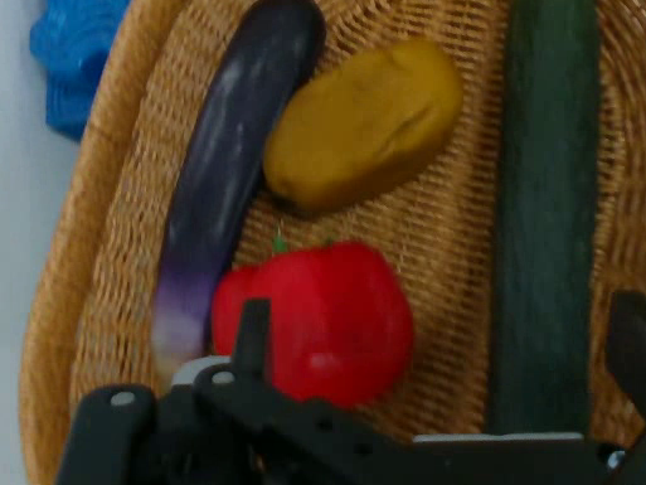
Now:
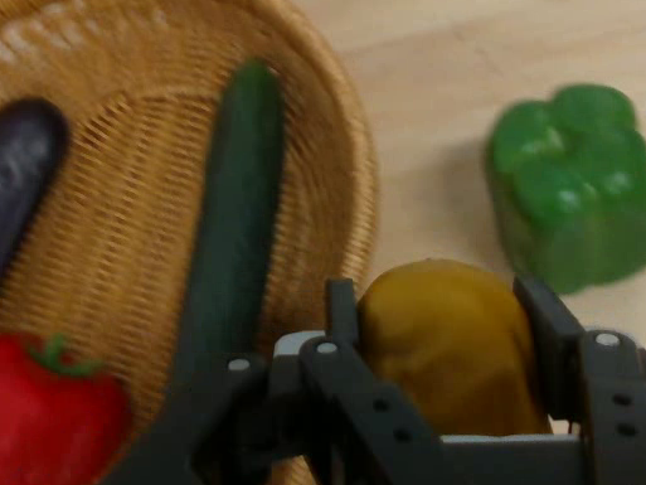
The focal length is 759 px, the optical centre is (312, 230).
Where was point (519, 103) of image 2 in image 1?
out of view
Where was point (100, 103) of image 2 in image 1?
[356, 2]
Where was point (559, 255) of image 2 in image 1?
out of view
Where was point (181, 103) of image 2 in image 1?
out of view
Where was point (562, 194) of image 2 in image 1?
out of view
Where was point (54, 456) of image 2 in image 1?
[342, 380]
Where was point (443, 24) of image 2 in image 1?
out of view
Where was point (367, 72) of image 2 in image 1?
out of view
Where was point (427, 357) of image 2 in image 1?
out of view
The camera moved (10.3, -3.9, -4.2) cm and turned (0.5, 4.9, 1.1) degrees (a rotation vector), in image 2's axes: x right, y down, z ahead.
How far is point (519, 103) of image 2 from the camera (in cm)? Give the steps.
Same point in image 1: out of view, so can't triangulate
Depth by eye ≈ 30.0 cm
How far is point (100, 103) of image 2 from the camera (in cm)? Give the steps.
Same point in image 1: (356, 2)
Lens distortion: small
Without the rotation = (356, 2) rotated by (-0.5, -4.9, -1.1) degrees = (287, 9)
Parallax in x = 287 - 100 = 187 px
Pixels from centre = 287 - 312 = -25 px
Depth = (focal length · move right - pixels from centre · move ahead) / parallax = (759 · 10.3 - (-25) · (-4.2)) / 187 = (7817.7 - 105) / 187 = 7712.7 / 187 = 41.2 cm
